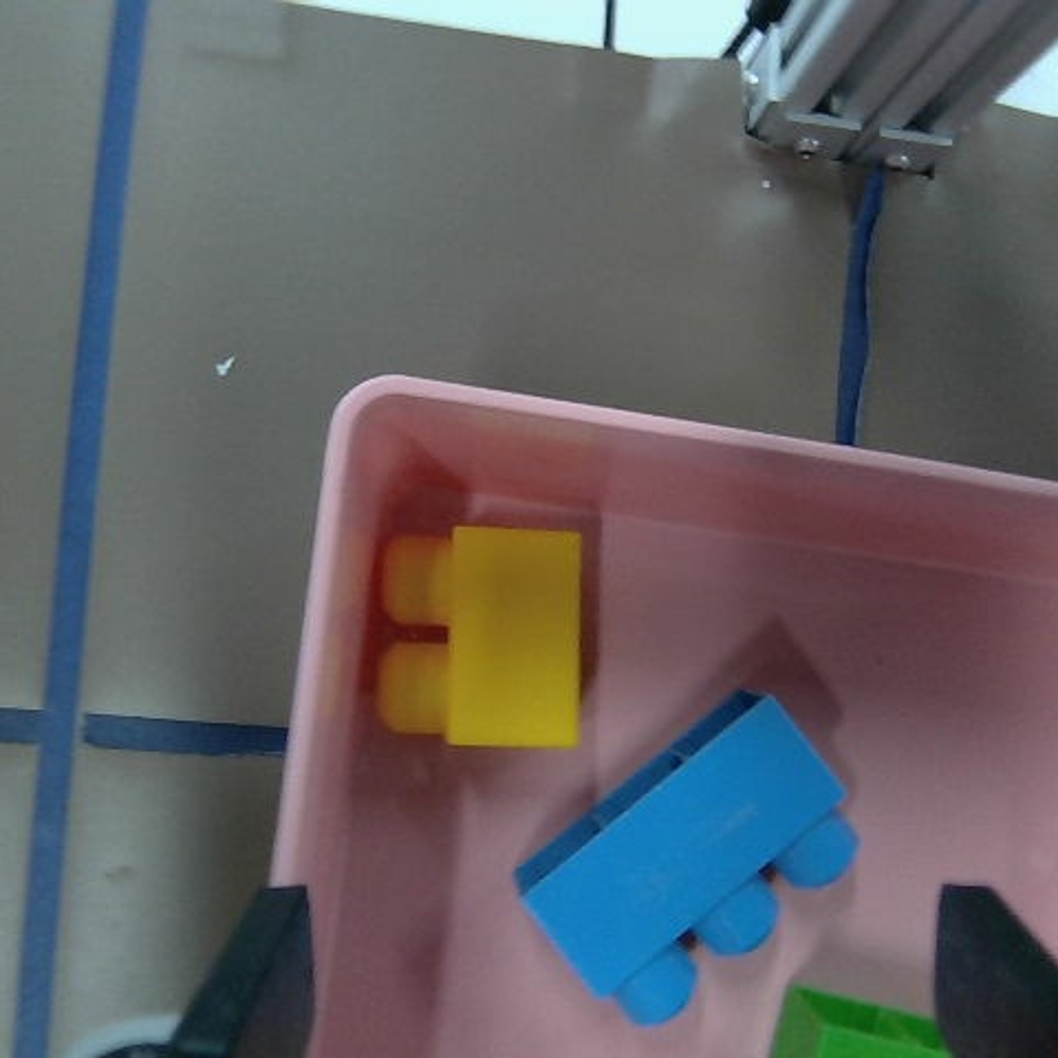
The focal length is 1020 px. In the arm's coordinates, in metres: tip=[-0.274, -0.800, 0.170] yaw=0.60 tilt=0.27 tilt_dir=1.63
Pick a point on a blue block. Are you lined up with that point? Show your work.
Blue block: at (671, 854)
Spot straight below the gripper: (522, 775)
Offset right in the picture: about 0.039 m
Offset up in the picture: about -0.019 m
Picture right, in the arm's axes = (cos(yaw), sin(yaw)) = (cos(0.60), sin(0.60)) = (0.825, 0.565)
Picture up, in the arm's axes = (-sin(yaw), cos(yaw)) = (-0.565, 0.825)
Move = offset right * picture right + offset up * picture up = 0.039 * (0.825, 0.565) + (-0.019) * (-0.565, 0.825) = (0.043, 0.006) m
New position = tip + move = (-0.274, -0.800) + (0.043, 0.006) = (-0.231, -0.794) m
Distance to move = sqrt(0.043^2 + 0.006^2) = 0.043 m
Lined up (within 0.02 m)? 0.043 >= 0.02, so no
